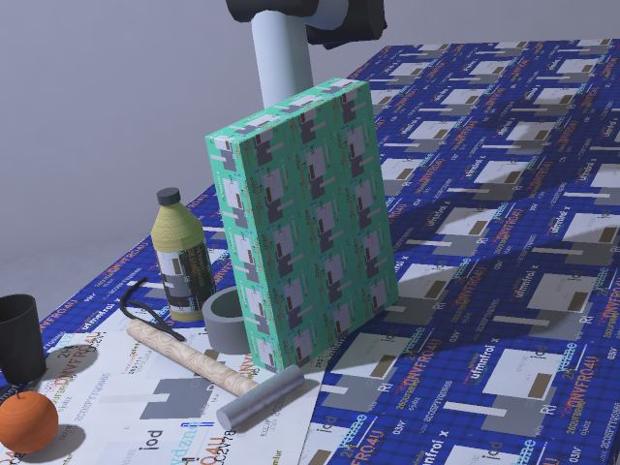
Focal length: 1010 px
<question>Need to know the nearer one: the box at (305, 221) or the point at (230, 109).</question>
<answer>box at (305, 221)</answer>
<question>Need to know the nearer one: the hammer at (222, 376) or the point at (116, 28).</question>
<answer>hammer at (222, 376)</answer>
<question>Need to know the nearer one: the point at (268, 231) or the point at (363, 31).</question>
<answer>point at (268, 231)</answer>
<question>For this image, determine the depth of the cup at (20, 340). Report lengths in meters. Number only.</question>
<answer>1.27</answer>
<question>Estimate how far from the lens the point at (280, 118) is. Report lengths in meters. Number only.</question>
<answer>1.14</answer>
<question>Checking: how far is the point at (173, 347) from my camera right now? Report lengths in meters. Number only.</question>
<answer>1.27</answer>
<question>The point at (357, 104) closer than 0.6 metres to the lens? True or false?</question>
<answer>False</answer>
